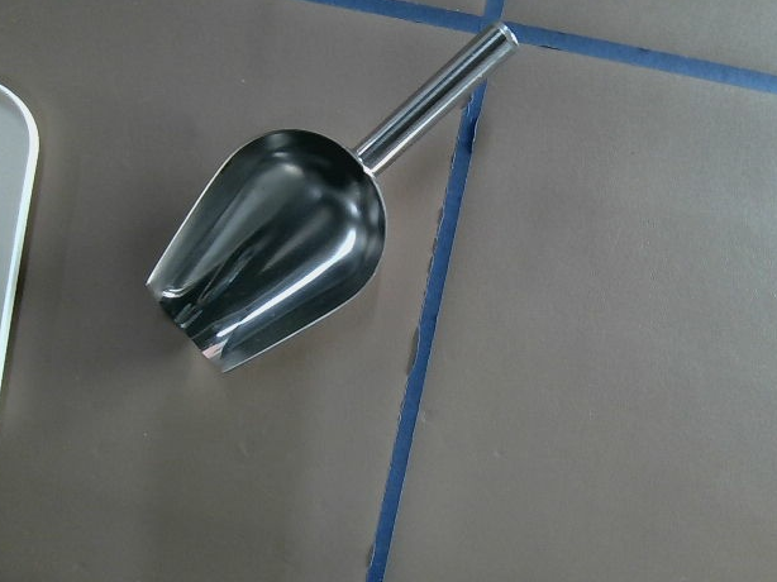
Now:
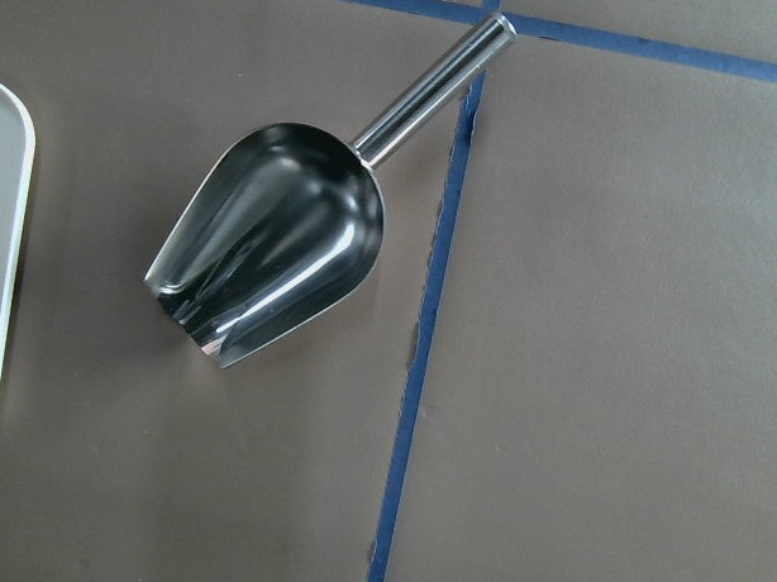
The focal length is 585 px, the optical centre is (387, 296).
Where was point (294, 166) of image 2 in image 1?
[296, 172]
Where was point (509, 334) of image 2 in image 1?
[508, 340]
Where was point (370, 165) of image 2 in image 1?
[372, 171]
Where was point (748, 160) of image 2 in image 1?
[746, 169]
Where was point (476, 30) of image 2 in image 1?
[478, 40]
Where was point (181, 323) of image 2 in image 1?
[183, 327]
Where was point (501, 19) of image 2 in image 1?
[503, 29]
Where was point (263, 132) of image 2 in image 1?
[266, 138]
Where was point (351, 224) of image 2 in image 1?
[352, 230]
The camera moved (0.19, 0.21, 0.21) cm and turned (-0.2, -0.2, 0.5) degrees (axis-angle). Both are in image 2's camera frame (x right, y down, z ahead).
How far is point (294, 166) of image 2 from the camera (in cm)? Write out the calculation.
In image 1: (296, 172)
Lens distortion: small
Without the rotation = (296, 172) rotated by (0.2, 0.2, -0.5) degrees = (297, 171)
Disparity in y = 171 - 166 = 5 px, too small to triangulate
Depth by eye ≈ 30.7 cm
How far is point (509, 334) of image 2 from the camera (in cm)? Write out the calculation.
In image 1: (508, 340)
Lens distortion: small
Without the rotation = (508, 340) rotated by (0.2, 0.2, -0.5) degrees = (510, 337)
Disparity in y = 337 - 334 = 3 px, too small to triangulate
Depth by eye ≈ 34.4 cm
